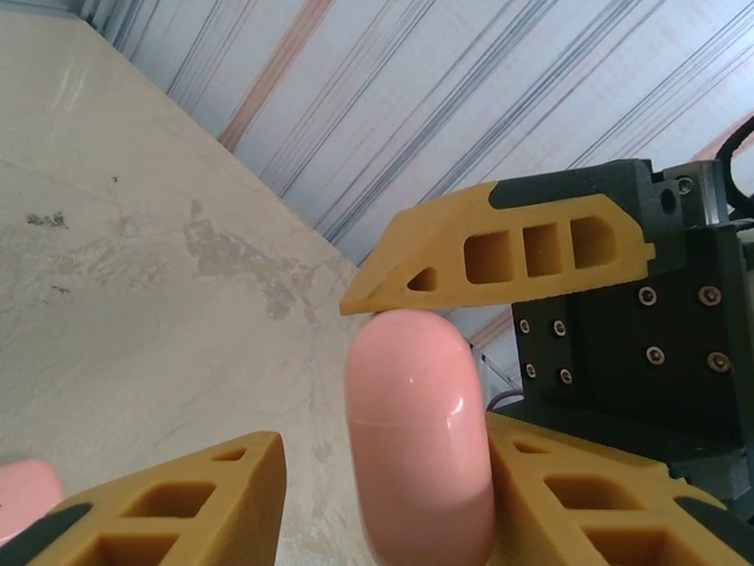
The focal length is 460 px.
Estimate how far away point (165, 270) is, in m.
0.434
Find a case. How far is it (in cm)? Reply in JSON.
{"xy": [418, 438], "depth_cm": 6.3}
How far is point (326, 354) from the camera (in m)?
0.514
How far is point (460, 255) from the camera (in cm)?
9.5
